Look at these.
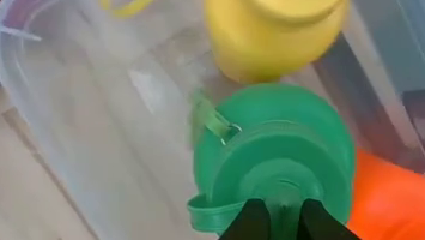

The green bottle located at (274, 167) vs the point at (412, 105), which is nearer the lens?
green bottle located at (274, 167)
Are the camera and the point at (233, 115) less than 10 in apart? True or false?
True
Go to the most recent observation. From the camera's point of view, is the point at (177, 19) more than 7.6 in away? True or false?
True
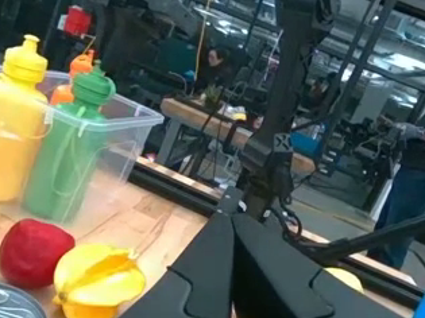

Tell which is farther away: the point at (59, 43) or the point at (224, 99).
point at (59, 43)
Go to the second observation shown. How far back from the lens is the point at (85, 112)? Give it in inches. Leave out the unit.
20.1
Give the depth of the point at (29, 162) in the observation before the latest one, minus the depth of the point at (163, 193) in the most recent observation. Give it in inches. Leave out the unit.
-17.9
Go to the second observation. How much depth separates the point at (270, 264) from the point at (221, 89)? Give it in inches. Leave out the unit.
93.3
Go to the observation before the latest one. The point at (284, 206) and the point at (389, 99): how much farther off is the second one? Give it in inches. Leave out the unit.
8.5
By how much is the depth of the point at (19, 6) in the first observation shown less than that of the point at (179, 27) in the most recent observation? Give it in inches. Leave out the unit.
12.0
